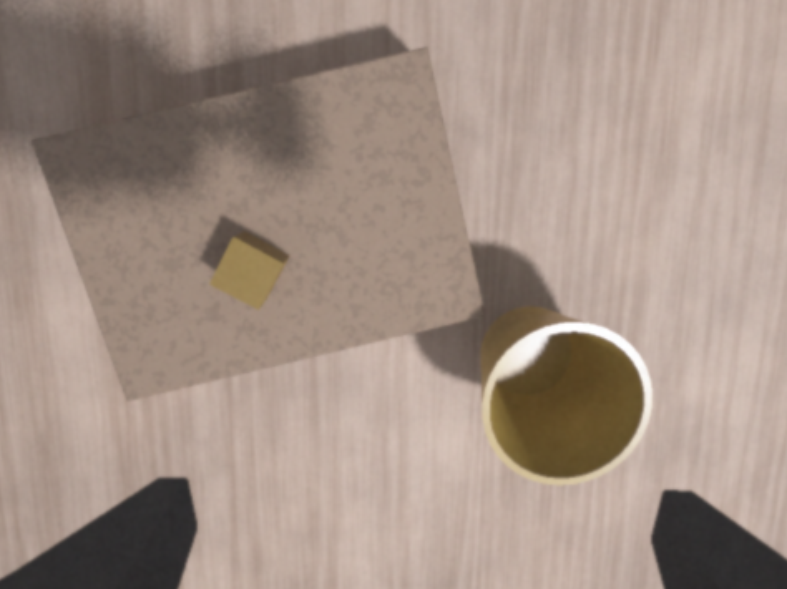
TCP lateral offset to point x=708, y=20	right by 13.2 cm
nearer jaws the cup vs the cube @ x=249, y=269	the cube
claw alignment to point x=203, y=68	left by 10.8 cm, up by 2.7 cm
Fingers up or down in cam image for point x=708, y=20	up
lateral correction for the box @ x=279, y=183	left by 6.5 cm
